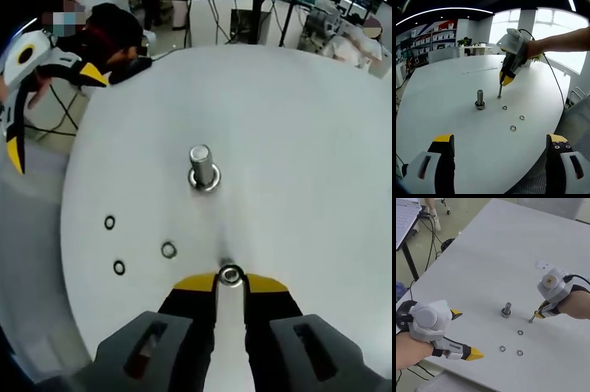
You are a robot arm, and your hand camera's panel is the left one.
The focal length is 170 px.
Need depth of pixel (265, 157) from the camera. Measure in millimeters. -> 207 millimeters
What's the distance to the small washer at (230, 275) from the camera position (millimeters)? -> 121 millimeters
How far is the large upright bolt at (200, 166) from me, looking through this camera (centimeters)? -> 14.8 centimeters
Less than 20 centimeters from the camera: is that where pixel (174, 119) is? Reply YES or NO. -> NO
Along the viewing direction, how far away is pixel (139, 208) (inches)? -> 8.2 inches
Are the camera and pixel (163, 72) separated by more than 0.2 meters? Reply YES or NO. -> YES
